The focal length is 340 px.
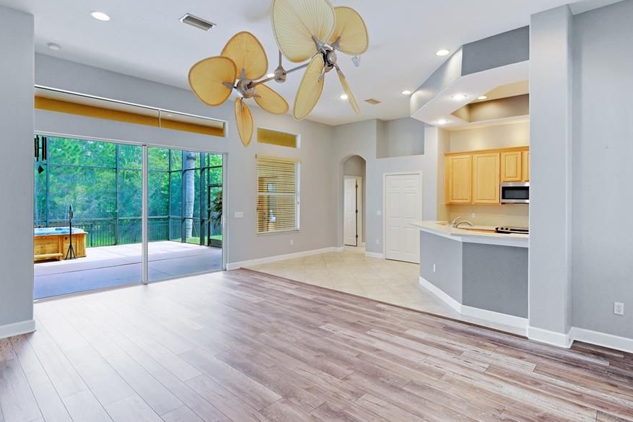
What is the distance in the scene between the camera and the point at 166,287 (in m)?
5.41

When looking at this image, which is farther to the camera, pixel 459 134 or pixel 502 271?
pixel 459 134

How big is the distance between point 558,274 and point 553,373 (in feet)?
3.18

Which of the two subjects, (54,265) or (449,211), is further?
(449,211)

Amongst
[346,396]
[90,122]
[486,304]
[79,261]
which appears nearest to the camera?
[346,396]

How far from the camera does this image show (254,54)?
2873 mm

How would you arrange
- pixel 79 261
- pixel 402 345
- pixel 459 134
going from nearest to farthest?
pixel 402 345, pixel 79 261, pixel 459 134

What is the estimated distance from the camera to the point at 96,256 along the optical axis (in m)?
5.66

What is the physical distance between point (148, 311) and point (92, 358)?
122 cm

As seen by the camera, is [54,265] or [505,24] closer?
[505,24]

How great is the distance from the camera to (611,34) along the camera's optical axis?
127 inches

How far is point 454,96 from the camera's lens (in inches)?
194

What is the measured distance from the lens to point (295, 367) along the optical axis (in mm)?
2865

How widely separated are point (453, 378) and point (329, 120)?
22.1ft

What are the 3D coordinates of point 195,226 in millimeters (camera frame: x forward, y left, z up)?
(6477, 2280, -279)

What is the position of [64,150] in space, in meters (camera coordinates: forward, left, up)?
(4.85, 3.57, 0.86)

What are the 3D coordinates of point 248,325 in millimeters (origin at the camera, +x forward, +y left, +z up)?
(3793, 742, -1251)

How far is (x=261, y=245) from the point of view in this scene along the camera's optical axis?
7355 mm

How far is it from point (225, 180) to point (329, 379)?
4767 millimetres

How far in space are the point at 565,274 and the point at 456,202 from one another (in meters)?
4.00

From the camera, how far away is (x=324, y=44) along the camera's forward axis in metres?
2.37

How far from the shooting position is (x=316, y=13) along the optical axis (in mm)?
2111

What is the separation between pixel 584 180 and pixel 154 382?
14.0 ft
